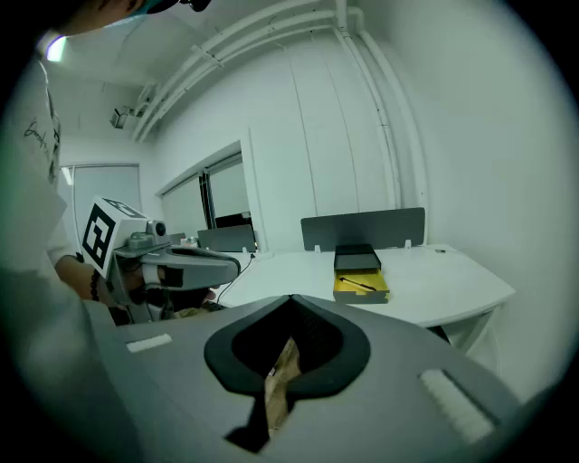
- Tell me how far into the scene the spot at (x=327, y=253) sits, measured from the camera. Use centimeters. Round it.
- 90 cm
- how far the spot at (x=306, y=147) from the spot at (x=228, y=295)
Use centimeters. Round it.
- 105 cm
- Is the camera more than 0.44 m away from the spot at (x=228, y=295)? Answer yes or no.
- yes
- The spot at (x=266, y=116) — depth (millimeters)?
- 955 mm
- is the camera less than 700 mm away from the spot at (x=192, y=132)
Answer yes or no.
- no
